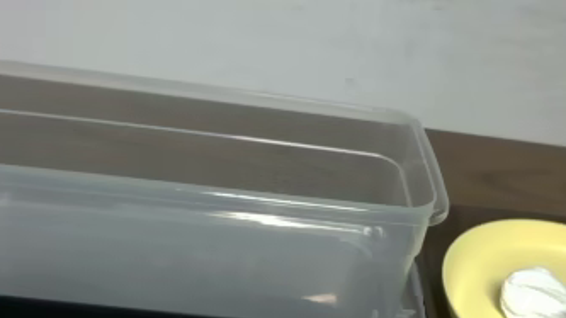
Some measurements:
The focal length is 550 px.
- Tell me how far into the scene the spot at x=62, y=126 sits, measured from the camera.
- Estimated at 399 mm.
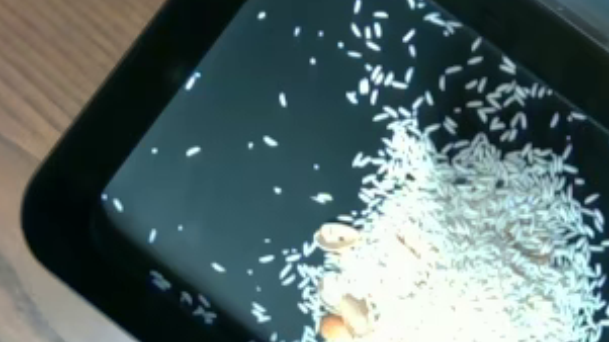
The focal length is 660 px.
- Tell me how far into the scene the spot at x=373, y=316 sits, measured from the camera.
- Estimated at 268 mm.
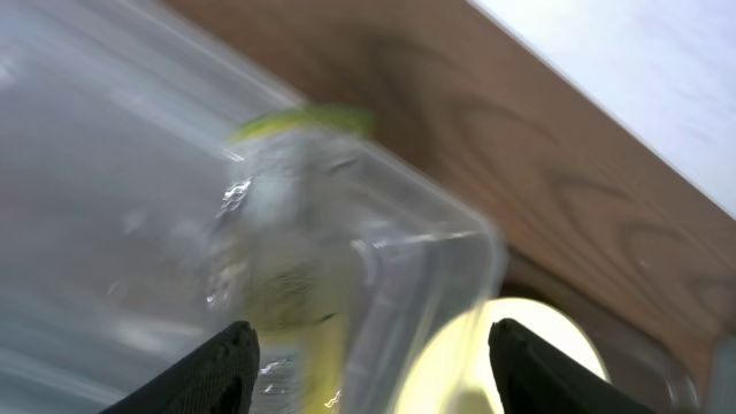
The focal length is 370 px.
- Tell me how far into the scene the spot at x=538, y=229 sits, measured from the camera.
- Estimated at 313 mm.
